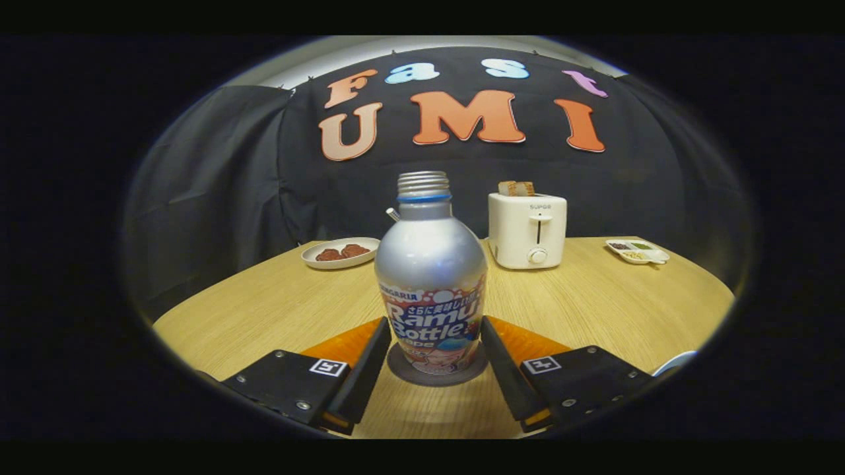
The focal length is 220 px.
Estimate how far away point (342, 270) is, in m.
0.472
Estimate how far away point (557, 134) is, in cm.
53.9
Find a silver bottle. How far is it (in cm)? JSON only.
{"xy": [430, 256], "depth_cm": 10.2}
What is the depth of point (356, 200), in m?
0.924
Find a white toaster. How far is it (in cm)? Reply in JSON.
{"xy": [526, 236], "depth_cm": 37.3}
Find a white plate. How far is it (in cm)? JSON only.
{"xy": [368, 243], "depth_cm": 63.3}
